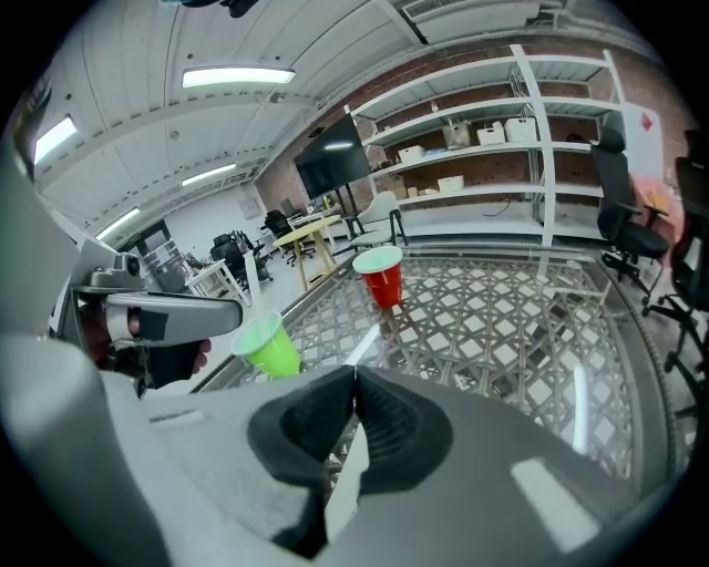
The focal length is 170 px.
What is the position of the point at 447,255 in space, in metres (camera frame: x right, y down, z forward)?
(0.212, -0.065, 0.359)

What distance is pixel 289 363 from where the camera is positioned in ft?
0.658

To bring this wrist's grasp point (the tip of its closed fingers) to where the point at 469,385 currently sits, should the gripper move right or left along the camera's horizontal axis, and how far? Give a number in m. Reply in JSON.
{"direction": "right", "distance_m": 0.126}

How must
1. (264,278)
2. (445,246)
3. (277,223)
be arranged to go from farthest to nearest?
(277,223), (264,278), (445,246)

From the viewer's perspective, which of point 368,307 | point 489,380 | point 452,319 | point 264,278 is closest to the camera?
point 489,380

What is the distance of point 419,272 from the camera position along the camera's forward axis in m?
0.344

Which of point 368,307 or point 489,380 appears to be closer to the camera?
point 489,380

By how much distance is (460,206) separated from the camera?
204.0cm

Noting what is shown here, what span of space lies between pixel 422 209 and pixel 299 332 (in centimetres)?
270.1

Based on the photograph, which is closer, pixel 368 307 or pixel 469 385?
pixel 469 385

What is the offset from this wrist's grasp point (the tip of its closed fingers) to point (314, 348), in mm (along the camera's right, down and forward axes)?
(-61, 54, 155)

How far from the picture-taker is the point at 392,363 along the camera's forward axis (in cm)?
19.7

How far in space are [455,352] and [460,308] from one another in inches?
3.11

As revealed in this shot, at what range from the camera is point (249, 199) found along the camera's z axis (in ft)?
15.167

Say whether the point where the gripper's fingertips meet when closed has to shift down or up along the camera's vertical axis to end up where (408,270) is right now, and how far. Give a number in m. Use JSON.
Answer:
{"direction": "up", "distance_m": 0.081}

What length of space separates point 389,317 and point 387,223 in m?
2.583

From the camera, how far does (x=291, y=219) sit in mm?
3907

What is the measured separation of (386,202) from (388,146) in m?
1.395

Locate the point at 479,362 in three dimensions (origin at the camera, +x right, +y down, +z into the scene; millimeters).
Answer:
(140, 90, 154)

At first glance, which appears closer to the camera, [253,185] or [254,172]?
[254,172]

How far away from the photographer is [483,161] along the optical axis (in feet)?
4.978

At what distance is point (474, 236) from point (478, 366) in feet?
7.387

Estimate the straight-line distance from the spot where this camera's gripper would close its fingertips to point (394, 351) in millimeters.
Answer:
126

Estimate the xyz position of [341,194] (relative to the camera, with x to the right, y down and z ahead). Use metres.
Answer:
(-0.276, -1.755, 3.075)

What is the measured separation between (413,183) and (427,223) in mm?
652

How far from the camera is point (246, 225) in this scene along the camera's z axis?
185.30 inches

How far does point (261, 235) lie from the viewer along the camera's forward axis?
16.798ft
